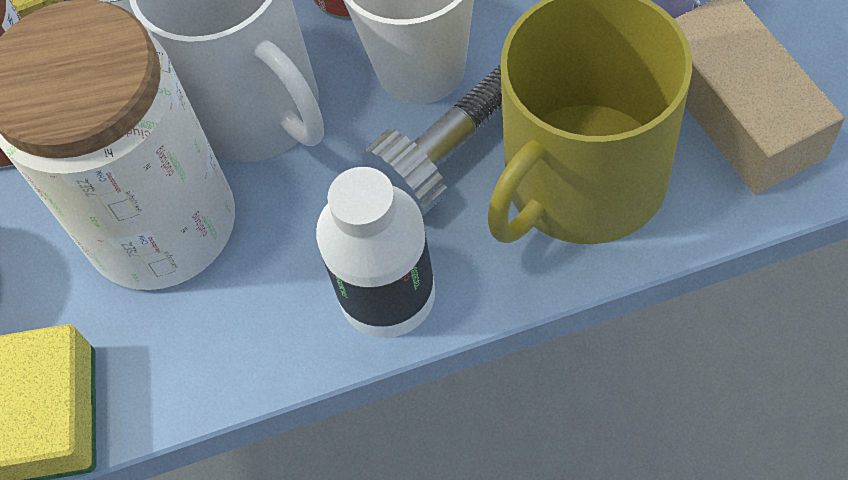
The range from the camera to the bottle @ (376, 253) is 52 centimeters.
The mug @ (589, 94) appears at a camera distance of 63 centimeters.
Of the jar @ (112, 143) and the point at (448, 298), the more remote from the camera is the point at (448, 298).
